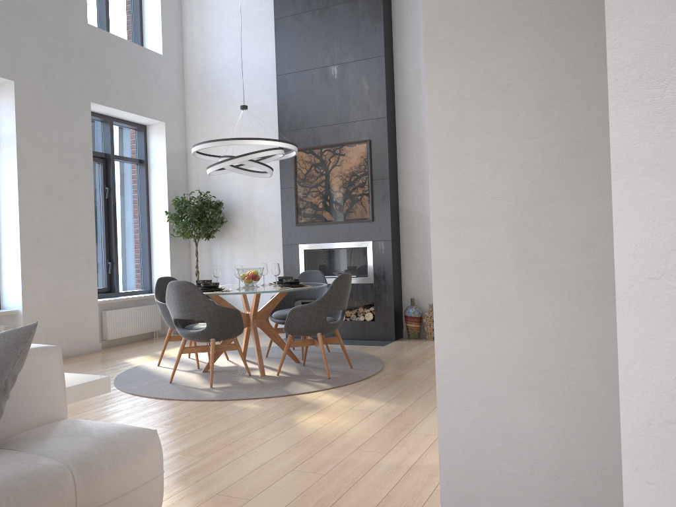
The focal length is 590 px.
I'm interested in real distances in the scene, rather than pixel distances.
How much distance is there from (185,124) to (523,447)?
300 inches

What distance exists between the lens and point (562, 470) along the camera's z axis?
78.5 inches

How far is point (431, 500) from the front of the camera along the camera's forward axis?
249cm

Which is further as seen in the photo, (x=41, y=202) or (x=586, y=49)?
(x=41, y=202)

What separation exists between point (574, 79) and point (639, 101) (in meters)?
1.35

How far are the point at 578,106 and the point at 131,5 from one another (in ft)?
26.3

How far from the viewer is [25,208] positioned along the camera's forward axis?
20.4 feet

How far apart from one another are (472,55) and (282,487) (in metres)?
2.02

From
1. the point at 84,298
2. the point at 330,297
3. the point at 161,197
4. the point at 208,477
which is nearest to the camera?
the point at 208,477

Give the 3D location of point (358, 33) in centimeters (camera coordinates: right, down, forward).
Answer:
(25, -268, 711)

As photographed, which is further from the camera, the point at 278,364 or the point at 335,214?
the point at 335,214

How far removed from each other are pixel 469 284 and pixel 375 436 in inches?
62.9

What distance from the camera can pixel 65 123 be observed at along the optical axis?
22.0ft

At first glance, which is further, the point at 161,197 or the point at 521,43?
the point at 161,197

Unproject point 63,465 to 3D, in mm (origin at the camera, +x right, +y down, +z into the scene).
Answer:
(-903, 697, 1923)

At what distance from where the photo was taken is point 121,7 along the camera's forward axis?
818cm

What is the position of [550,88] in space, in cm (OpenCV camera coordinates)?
(72, -56, 199)

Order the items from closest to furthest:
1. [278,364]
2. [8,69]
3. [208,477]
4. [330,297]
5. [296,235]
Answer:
[208,477] → [330,297] → [278,364] → [8,69] → [296,235]

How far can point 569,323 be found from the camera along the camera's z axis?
6.49 feet

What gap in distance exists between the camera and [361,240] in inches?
281

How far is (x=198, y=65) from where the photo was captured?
335 inches

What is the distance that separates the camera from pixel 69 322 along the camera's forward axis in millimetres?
6666

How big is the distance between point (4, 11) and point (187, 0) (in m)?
3.06
